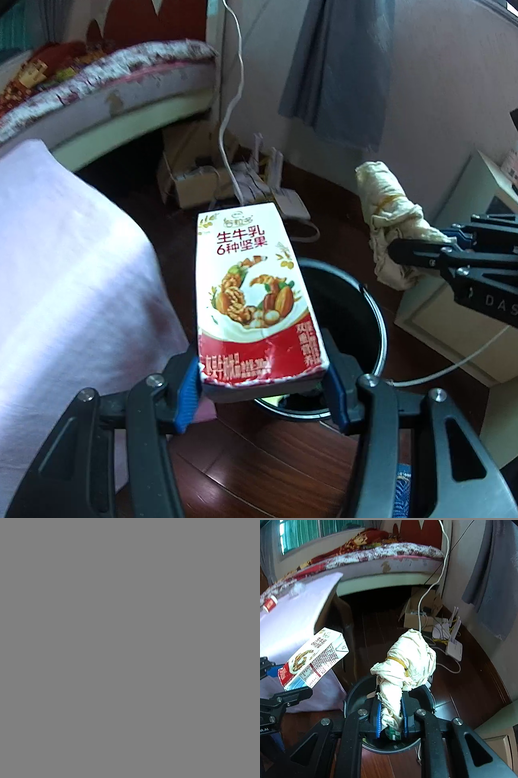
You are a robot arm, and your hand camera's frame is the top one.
The distance between the camera and the milk carton near column 253, row 295 comes out to 10.7 cm.
The black bin near column 352, row 315 is at a depth of 37.9 cm.
As the crow flies, the milk carton near column 253, row 295 to the spot at pixel column 73, row 281 is 10.8 cm.
The depth at the spot at pixel column 161, row 243 is 71.0 cm.
Seen from the camera, the spot at pixel column 462, row 288 lies at a depth of 8.8 cm.
The distance between the camera and the spot at pixel column 76, row 216 comes out to 14.1 cm.
